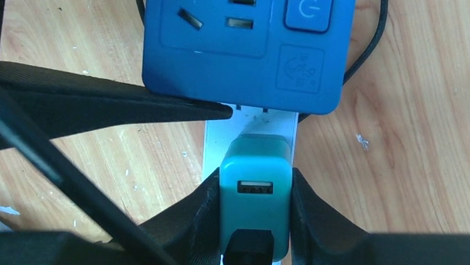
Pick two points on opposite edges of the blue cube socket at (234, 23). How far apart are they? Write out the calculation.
Physical size: about 5.9 cm
Edge pixels: (145, 18), (350, 30)
Size in the image = sqrt((350 - 145)^2 + (30 - 18)^2) = 205 px
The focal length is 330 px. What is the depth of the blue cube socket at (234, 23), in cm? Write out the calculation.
Distance = focal length * physical size / size in the image = 330 * 5.9 / 205 = 9.5 cm
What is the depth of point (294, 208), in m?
0.10
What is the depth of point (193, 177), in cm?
20.2
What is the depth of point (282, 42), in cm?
9.4
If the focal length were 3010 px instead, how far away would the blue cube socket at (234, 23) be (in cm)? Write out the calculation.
Distance = focal length * physical size / size in the image = 3010 * 5.9 / 205 = 86.6 cm
